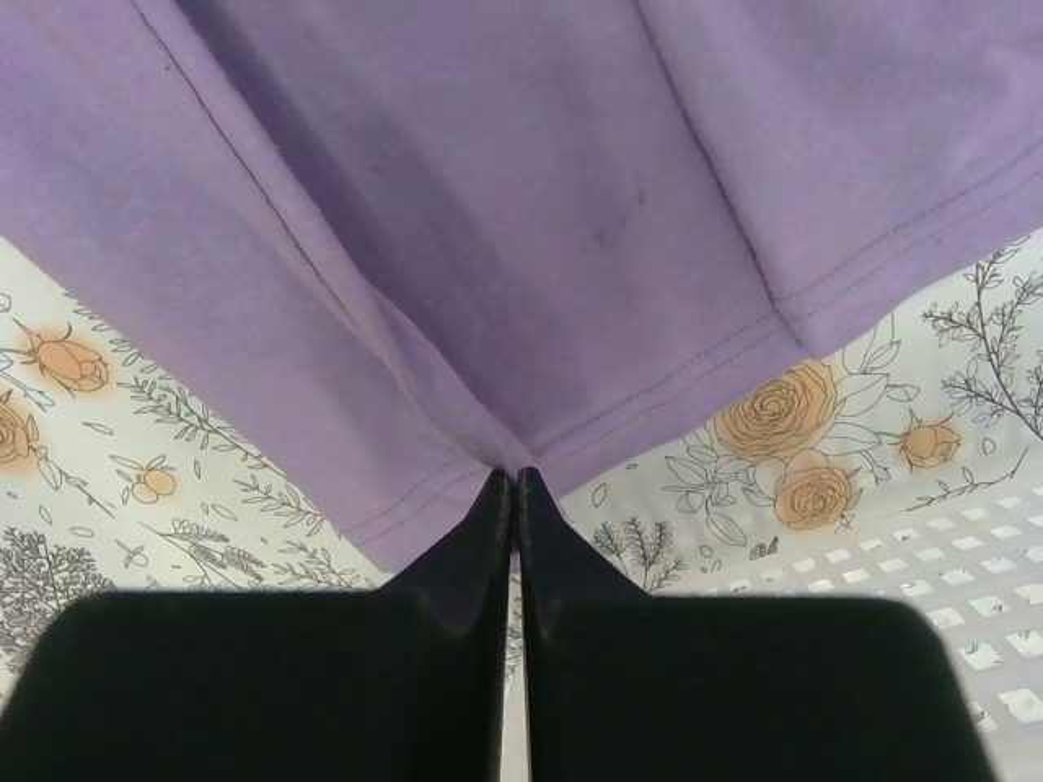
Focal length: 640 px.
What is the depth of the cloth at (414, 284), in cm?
17.3
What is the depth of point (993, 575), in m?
0.174
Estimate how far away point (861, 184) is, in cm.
16.3
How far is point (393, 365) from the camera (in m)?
0.176
